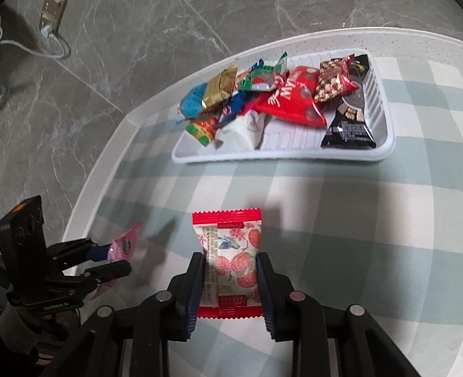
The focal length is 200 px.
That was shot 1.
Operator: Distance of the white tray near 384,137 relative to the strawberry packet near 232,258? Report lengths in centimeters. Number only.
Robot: 15.7
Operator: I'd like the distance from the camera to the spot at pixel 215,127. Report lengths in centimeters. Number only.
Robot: 26.1
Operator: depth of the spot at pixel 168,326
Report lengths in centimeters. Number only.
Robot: 6.9
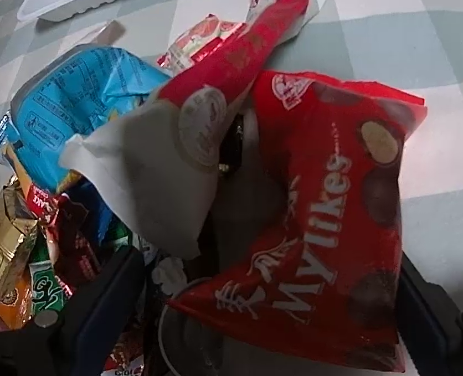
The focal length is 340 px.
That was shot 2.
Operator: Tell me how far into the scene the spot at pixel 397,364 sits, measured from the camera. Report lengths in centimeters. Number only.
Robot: 8.5
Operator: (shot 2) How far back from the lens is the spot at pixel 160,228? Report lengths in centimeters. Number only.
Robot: 10.4
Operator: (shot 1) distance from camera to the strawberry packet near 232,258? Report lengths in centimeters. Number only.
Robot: 12.1
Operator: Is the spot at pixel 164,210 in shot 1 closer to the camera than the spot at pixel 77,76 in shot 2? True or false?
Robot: False
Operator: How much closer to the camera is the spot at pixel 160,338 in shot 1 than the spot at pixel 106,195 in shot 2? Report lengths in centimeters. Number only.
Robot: 4.7
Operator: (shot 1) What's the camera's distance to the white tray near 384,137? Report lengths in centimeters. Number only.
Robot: 13.1
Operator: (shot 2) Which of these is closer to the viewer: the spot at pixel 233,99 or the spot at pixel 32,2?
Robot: spot at pixel 233,99
